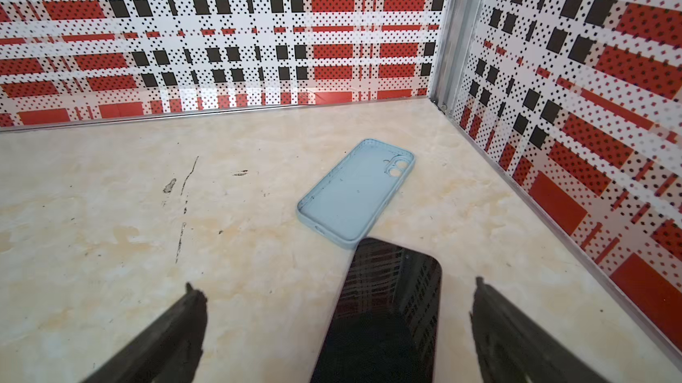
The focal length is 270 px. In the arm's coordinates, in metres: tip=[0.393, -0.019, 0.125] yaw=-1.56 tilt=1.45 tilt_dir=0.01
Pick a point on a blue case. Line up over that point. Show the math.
Blue case: pixel (346, 202)
Where the gripper would land: below the image
Error right in the image ~ 0.010 m
Error up in the image ~ 0.162 m
Image right, in the arm's axes = (cos(yaw), sin(yaw)) = (cos(-1.56), sin(-1.56)) = (0.011, -1.000)
Image up, in the arm's axes = (-sin(yaw), cos(yaw)) = (1.000, 0.011)
Move = error right * image right + error up * image up = 0.010 * (0.011, -1.000) + 0.162 * (1.000, 0.011) = (0.162, -0.008) m
New position = tip + move = (0.393, -0.019) + (0.162, -0.008) = (0.555, -0.027) m
Length of the move = sqrt(0.162**2 + (-0.008)**2) = 0.162 m
Lined up already (within 0.02 m)? 0.162 >= 0.02, so no
